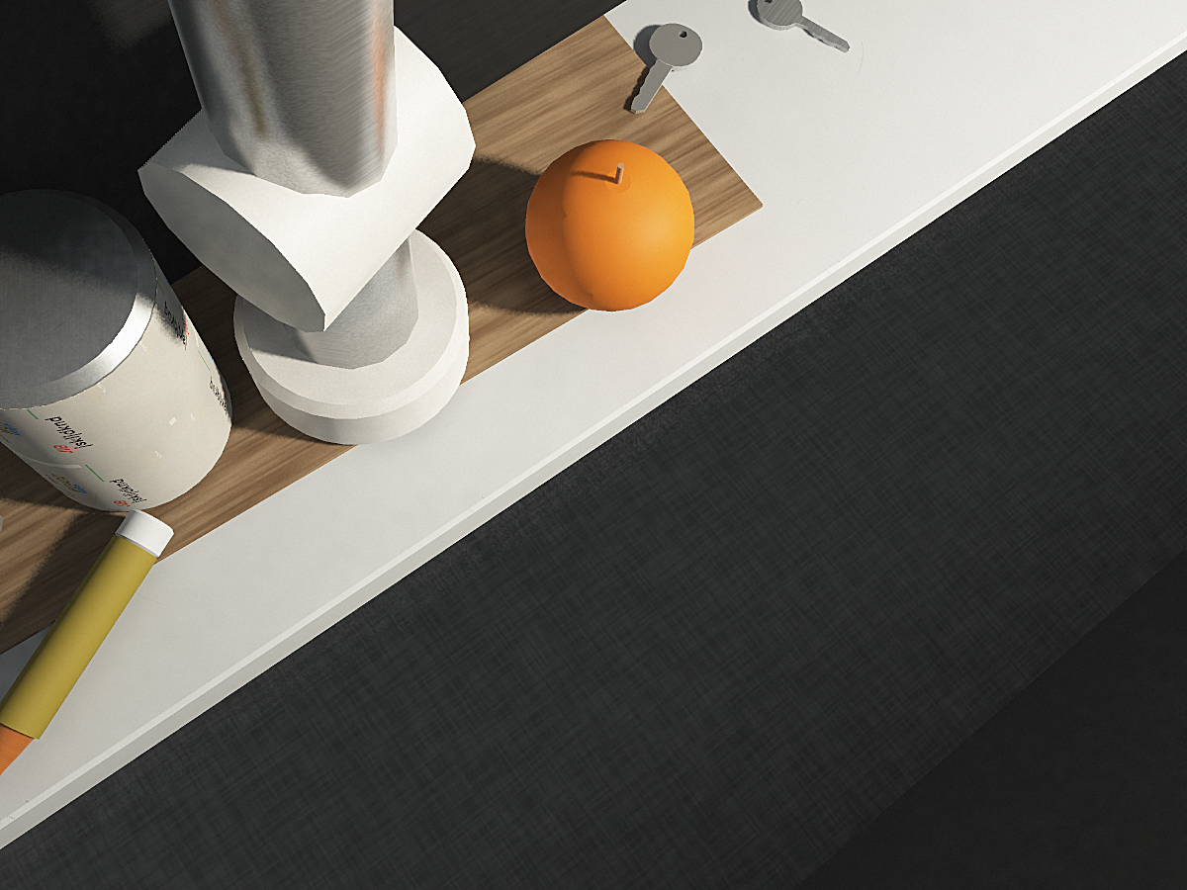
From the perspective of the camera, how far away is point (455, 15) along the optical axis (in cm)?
43.5

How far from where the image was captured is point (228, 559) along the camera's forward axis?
1.336 feet

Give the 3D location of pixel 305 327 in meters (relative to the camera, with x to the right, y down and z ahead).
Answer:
(-0.089, -0.036, 0.331)

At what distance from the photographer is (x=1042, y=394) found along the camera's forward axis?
134.8cm

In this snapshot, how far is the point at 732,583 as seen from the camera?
122.6cm

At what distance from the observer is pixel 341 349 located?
1.257 feet

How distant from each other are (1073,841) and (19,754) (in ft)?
2.017

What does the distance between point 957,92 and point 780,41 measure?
0.290 ft

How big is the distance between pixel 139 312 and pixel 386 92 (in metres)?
0.107

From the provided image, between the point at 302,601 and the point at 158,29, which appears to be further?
the point at 302,601

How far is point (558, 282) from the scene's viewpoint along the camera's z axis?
1.384 feet

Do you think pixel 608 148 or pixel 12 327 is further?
pixel 608 148

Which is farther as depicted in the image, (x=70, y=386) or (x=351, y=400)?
(x=351, y=400)

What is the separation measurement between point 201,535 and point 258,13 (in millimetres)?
237

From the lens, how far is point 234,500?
1.355 ft

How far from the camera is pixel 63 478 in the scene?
1.207ft

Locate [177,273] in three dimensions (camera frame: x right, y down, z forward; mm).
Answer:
(-171, -70, 440)
